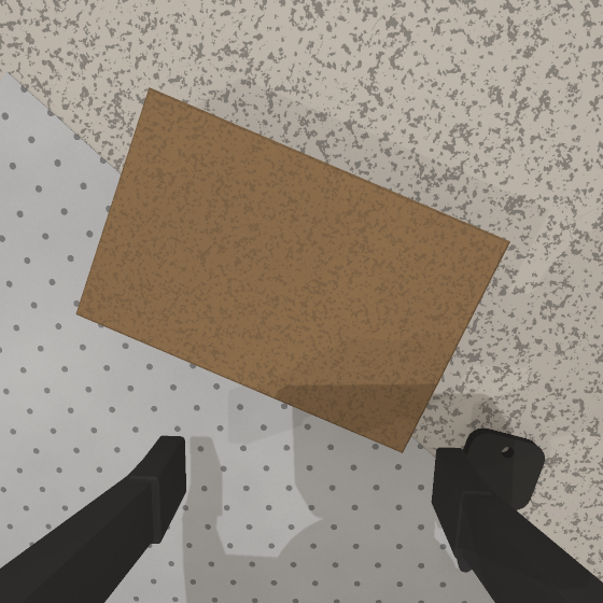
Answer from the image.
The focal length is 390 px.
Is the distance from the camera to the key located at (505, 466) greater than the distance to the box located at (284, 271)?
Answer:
yes
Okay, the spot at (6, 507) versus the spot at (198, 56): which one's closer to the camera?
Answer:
the spot at (198, 56)
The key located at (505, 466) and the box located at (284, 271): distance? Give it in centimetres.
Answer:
10 cm
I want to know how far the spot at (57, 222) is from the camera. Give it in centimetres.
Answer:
13 cm
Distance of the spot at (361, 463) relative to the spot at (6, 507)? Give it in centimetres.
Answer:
14 cm
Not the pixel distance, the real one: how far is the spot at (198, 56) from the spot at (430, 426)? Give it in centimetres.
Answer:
14 cm
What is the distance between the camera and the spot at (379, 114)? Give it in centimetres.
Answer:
12 cm
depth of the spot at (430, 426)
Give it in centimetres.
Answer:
13 cm
